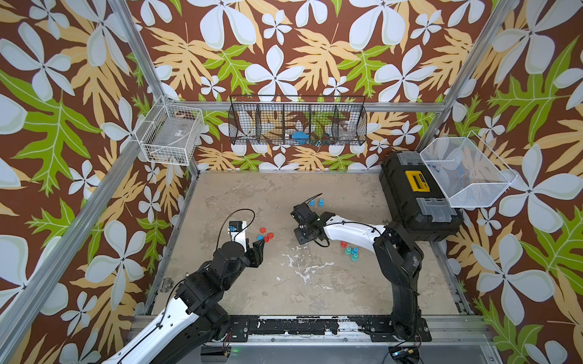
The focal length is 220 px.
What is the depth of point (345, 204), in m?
1.094
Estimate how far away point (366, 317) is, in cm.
78.5
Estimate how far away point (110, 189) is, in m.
0.639
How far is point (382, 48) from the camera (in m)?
0.790
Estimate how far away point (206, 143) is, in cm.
112.1
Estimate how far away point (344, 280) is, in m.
0.869
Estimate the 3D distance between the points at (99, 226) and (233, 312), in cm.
50.0
